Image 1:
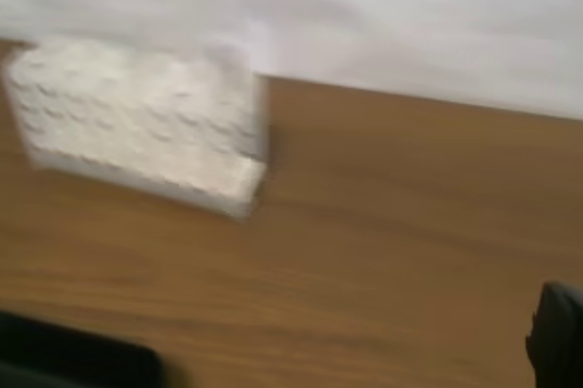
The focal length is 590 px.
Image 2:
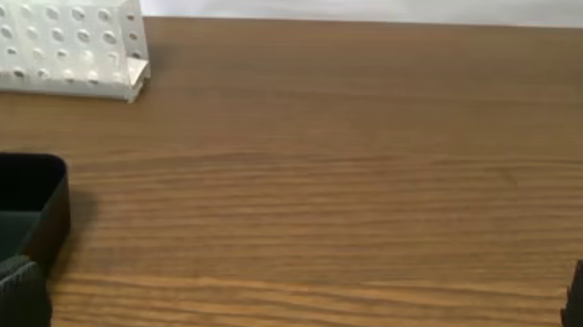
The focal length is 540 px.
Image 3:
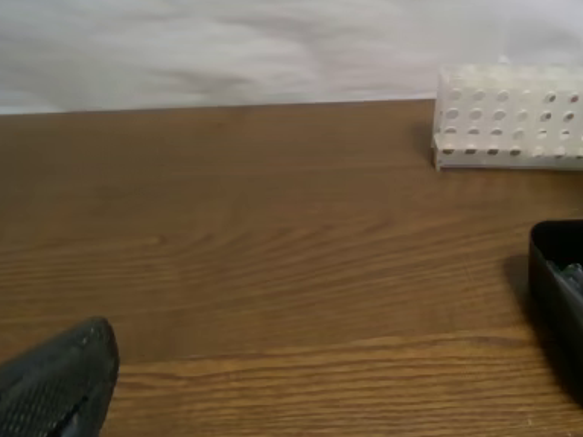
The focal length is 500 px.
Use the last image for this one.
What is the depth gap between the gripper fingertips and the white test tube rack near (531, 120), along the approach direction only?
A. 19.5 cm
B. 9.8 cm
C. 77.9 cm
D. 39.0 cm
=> D.
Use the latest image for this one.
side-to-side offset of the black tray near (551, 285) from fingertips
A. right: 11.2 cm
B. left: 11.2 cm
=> A.
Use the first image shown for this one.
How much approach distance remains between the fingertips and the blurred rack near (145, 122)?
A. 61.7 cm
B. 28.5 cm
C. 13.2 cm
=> B.
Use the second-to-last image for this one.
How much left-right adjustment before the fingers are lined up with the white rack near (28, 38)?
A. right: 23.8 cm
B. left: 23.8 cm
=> B.
